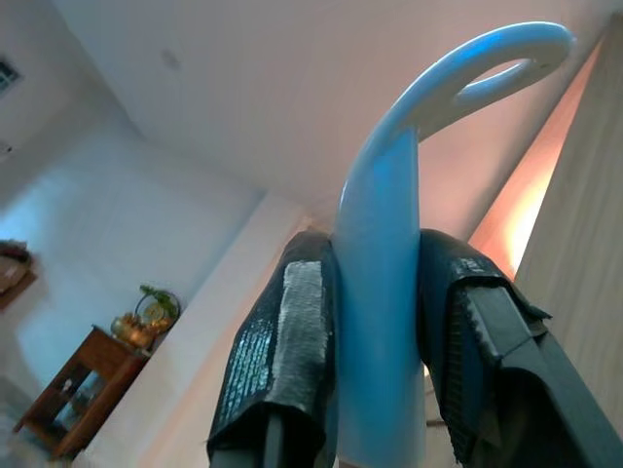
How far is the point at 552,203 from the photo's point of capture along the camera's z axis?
90.8 cm

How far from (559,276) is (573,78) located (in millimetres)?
568

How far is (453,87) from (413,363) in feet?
0.189

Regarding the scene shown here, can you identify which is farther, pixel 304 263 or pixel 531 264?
pixel 531 264

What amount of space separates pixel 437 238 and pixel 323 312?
3.1 cm

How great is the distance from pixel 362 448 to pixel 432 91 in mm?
76

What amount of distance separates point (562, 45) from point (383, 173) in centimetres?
4.1

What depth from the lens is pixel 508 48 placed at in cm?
7.4

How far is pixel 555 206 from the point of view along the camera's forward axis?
904 mm

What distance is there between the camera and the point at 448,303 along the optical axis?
0.066m

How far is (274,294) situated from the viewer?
0.064 m

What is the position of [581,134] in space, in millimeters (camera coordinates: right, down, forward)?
(640, -226, 934)

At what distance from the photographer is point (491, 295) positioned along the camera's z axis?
0.063m

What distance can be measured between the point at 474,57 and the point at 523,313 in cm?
4.8

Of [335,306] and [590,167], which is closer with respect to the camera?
[335,306]

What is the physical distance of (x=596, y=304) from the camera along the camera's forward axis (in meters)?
0.812

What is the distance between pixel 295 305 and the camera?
0.062 metres

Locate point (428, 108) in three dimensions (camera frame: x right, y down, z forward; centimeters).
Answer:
(2.5, -2.6, 8.5)

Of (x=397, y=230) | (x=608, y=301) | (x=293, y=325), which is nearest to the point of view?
(x=293, y=325)

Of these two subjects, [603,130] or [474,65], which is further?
[603,130]

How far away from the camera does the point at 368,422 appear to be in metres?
0.083

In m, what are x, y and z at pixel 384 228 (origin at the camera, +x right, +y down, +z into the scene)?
(0.015, 0.000, 0.082)

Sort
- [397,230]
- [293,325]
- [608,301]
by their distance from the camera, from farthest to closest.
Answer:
[608,301], [397,230], [293,325]
